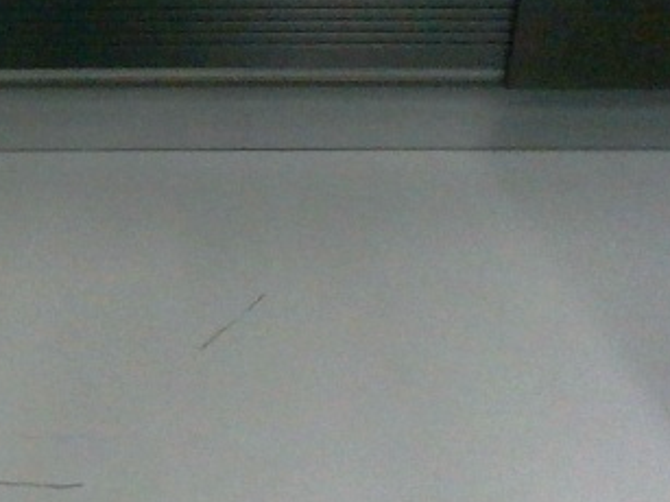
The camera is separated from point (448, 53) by 1.72 metres.
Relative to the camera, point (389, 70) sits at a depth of 1.72 metres.
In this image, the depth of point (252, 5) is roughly 1.64 metres.
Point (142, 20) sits 1.63 metres from the camera.
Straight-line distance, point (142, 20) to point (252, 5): 0.20 metres.
